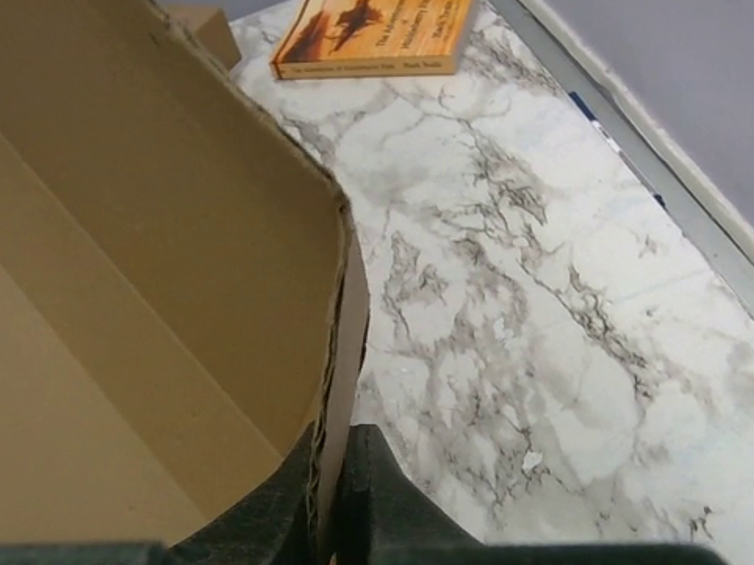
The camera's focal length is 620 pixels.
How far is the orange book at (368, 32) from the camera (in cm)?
58.7
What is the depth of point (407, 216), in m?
0.439
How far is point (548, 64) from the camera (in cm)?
51.3
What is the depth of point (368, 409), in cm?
35.9
